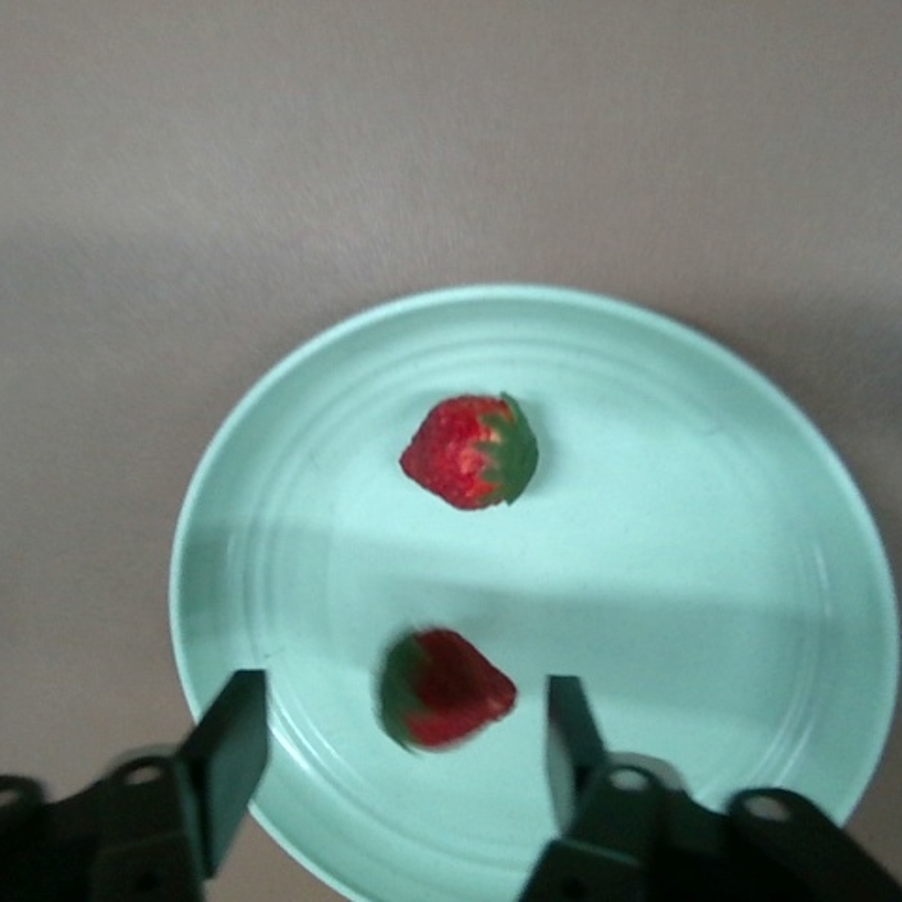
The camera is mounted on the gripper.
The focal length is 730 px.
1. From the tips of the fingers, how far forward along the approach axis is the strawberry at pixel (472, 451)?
2.8 centimeters
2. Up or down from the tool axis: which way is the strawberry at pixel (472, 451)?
up
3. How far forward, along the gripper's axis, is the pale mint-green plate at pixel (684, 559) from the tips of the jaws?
4.4 centimeters
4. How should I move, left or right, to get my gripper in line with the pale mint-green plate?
right
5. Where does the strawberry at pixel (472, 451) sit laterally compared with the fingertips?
right 1.6 centimeters
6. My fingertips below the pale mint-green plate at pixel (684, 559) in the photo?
yes
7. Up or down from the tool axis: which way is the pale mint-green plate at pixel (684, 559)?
up
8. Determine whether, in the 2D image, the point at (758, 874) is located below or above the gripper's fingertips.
below
